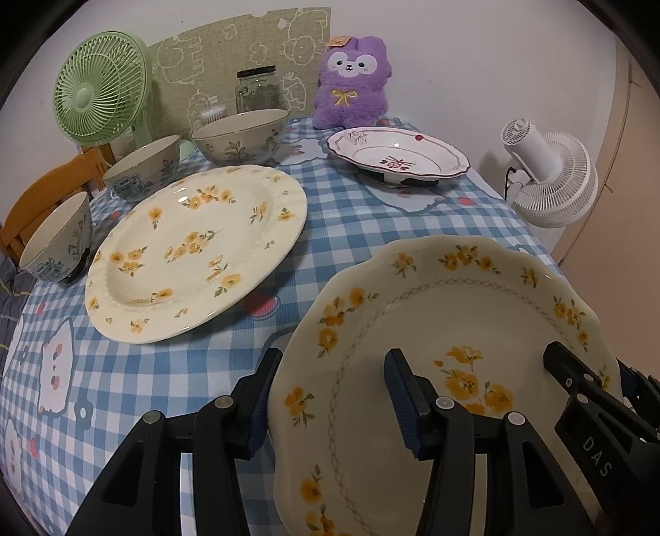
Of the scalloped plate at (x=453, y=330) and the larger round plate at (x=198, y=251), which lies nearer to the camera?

The scalloped plate.

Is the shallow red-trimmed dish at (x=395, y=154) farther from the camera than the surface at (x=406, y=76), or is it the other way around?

The surface at (x=406, y=76).

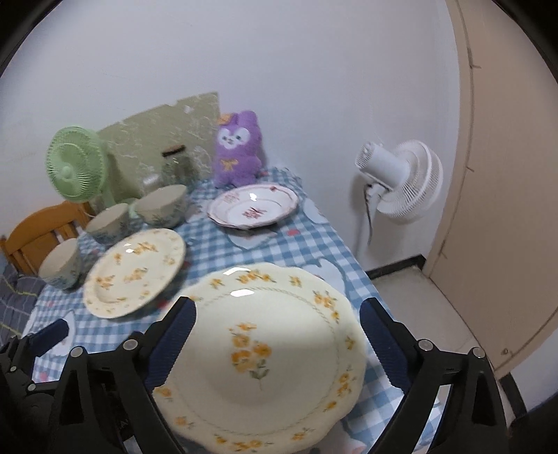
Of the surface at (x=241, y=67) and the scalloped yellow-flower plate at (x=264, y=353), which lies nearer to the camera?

The scalloped yellow-flower plate at (x=264, y=353).

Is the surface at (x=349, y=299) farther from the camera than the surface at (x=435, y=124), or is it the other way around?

The surface at (x=435, y=124).

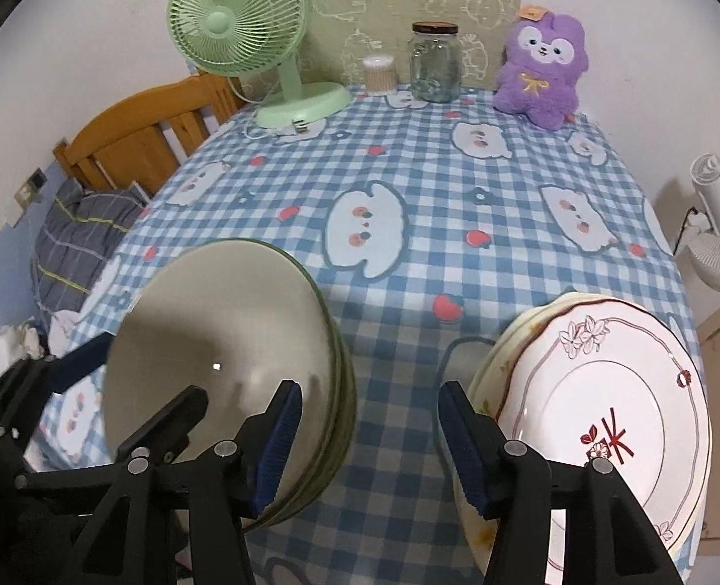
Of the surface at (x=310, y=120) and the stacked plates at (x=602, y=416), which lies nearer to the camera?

The stacked plates at (x=602, y=416).

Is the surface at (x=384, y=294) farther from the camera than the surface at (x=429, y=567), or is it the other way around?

The surface at (x=384, y=294).

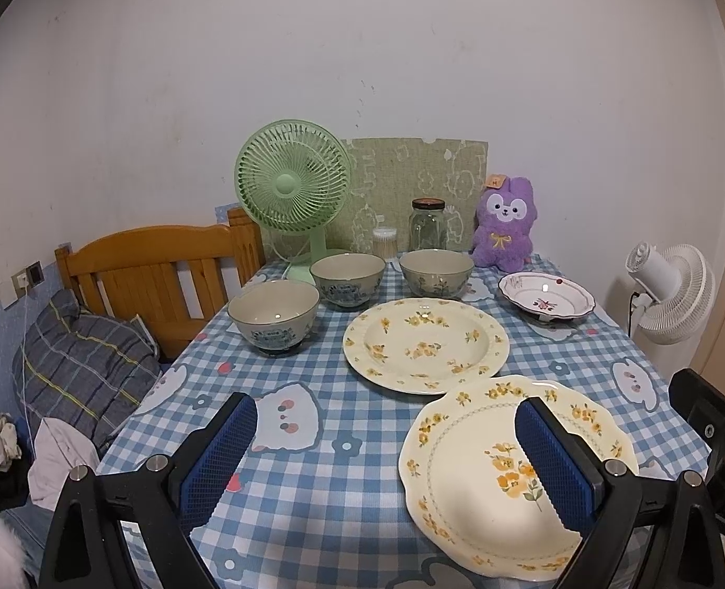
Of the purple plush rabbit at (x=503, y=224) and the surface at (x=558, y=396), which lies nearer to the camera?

The surface at (x=558, y=396).

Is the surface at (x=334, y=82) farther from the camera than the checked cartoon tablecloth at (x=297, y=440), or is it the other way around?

The surface at (x=334, y=82).

